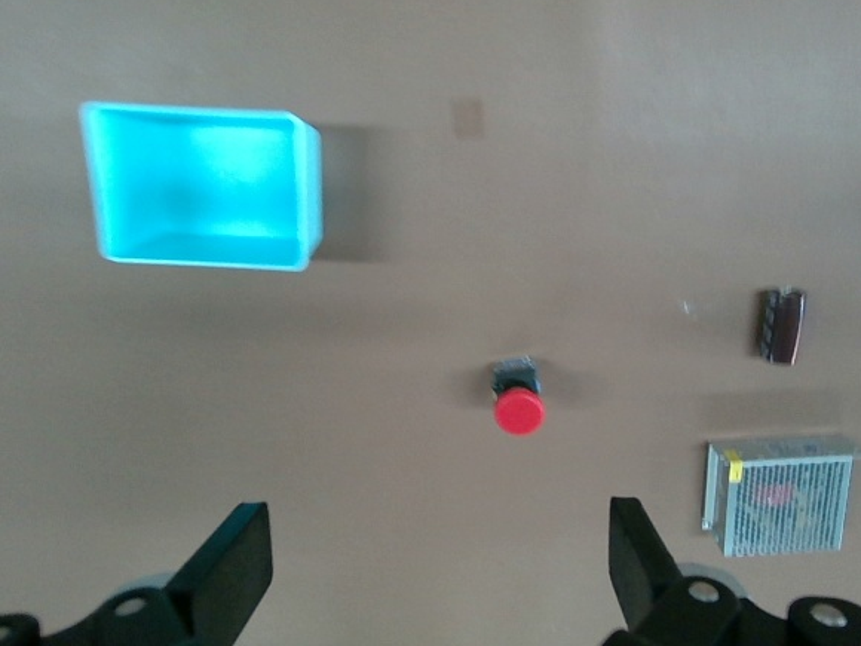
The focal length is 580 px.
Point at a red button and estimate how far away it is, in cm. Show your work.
Location: (520, 407)
Edge pixels: (495, 411), (544, 411)
Size in pixels = 544 − 495 = 49 px
Actual size ≈ 3.8 cm
Distance from the camera = focal length × actual size ÷ size in pixels = 580 × 3.8 ÷ 49 = 45.0 cm
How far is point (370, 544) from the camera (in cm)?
56.2
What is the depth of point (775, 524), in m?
0.53
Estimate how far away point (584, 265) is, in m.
0.49
